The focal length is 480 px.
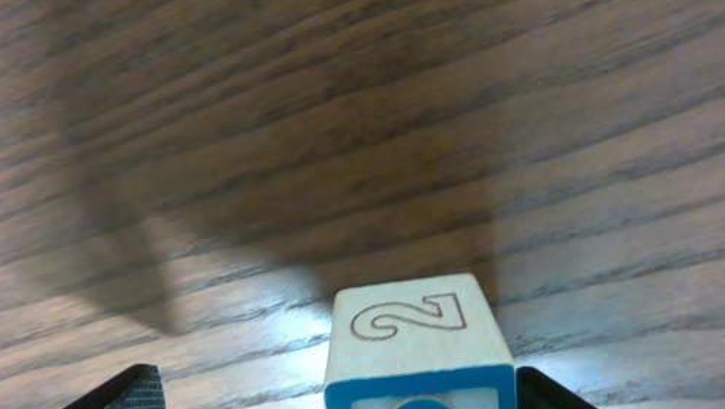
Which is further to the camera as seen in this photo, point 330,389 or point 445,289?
point 445,289

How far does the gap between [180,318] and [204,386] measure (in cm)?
1.9

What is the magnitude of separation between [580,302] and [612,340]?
0.012 metres

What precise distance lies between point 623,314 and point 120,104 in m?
0.111

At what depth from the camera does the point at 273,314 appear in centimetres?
10.4

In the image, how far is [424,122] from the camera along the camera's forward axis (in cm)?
9.1

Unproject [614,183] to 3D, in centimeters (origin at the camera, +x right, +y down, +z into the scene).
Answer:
(4.8, -0.4, 9.4)

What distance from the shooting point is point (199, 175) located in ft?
0.311

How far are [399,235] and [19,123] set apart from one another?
0.264 feet

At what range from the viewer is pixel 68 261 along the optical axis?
101 millimetres

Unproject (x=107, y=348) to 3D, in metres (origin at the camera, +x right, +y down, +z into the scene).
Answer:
(-0.061, 0.034, 0.108)

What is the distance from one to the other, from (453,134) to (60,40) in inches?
3.02

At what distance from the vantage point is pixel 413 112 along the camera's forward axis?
0.091 m

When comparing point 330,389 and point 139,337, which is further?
point 139,337

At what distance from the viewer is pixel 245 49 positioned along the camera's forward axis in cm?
8.7

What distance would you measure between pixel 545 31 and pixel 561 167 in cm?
2.5

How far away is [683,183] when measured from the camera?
9.4 centimetres

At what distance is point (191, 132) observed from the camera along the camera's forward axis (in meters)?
0.092

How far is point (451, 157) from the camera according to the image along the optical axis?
0.093m

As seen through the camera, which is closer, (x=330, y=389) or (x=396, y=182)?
(x=330, y=389)

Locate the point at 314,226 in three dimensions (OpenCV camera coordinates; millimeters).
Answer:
(-10, 5, 98)
